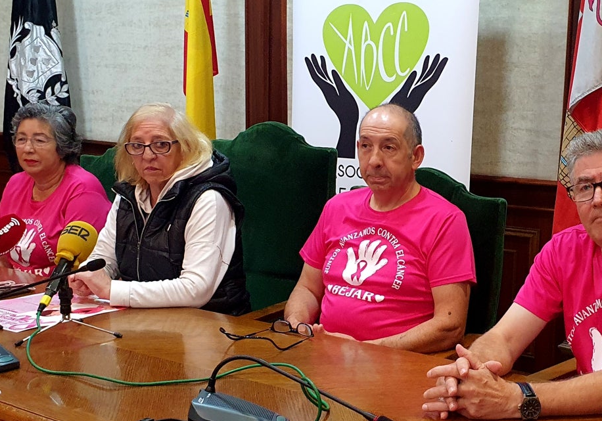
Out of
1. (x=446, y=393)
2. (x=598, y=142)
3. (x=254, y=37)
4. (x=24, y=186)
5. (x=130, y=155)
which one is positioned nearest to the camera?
(x=446, y=393)

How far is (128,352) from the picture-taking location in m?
1.76

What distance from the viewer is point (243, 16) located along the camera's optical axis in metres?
4.03

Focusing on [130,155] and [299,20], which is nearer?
[130,155]

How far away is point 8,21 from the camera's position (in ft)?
16.5

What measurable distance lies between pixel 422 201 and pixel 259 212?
2.47 feet

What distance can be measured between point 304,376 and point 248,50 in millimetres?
2679

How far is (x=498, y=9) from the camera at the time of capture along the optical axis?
3.26 metres

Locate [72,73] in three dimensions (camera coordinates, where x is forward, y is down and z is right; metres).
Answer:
(4.74, -0.79, -1.33)

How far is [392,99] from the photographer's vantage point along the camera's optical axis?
3.17 metres

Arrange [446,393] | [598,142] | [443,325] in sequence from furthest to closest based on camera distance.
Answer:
[443,325] > [598,142] > [446,393]

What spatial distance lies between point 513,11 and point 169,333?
6.78 feet

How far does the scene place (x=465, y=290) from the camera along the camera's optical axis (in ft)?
7.15

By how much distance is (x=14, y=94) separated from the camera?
445 cm

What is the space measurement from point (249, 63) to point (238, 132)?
361mm

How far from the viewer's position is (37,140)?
295 centimetres

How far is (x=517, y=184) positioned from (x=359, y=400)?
2.02 meters

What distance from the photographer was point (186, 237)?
92.7 inches

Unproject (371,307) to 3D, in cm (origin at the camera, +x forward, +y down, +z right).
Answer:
(225, 27, 20)

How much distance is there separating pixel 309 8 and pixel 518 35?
860 mm

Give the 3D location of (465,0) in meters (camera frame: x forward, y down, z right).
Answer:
(2.96, -0.77, 0.61)

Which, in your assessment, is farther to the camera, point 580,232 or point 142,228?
point 142,228

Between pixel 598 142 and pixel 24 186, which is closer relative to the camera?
pixel 598 142
